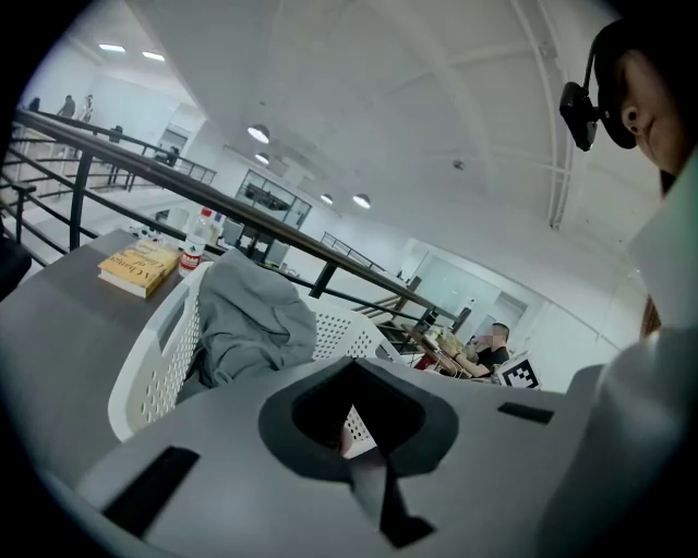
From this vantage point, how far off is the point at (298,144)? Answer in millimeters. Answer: 4048 mm
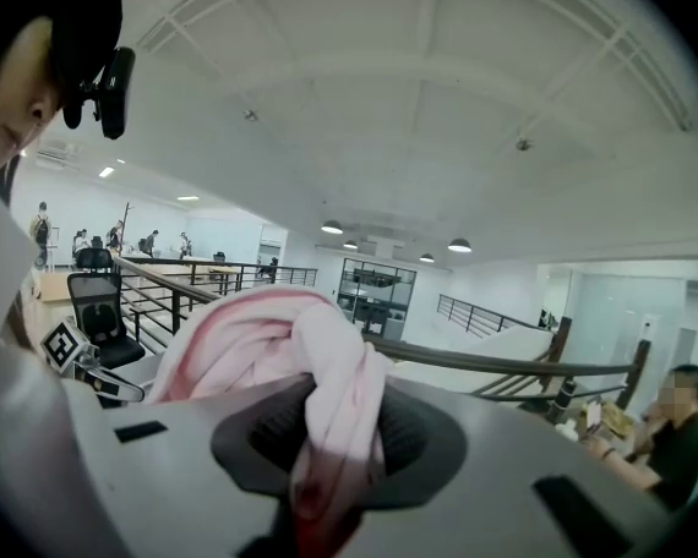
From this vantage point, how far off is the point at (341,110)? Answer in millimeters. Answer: 2192 mm
